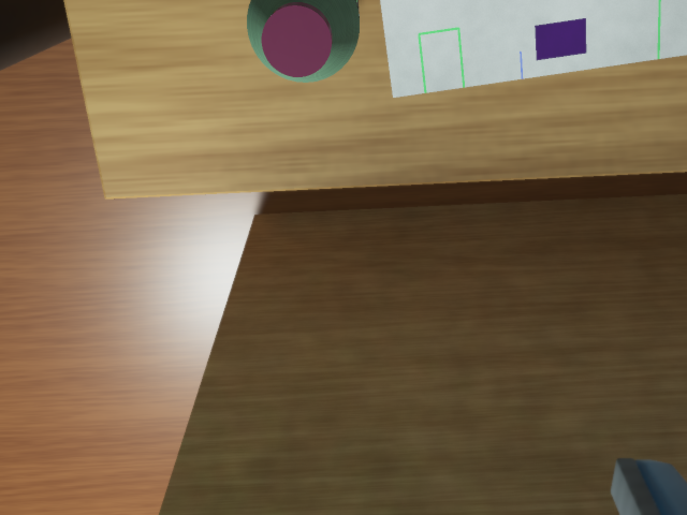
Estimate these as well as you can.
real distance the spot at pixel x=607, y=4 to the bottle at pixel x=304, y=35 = 9.6 inches.
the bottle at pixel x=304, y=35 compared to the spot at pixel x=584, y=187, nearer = The bottle at pixel x=304, y=35.
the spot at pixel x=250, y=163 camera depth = 20.2 inches.
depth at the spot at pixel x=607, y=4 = 18.3 inches.
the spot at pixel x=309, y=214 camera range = 50.0 inches.
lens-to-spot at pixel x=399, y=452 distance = 27.7 inches.
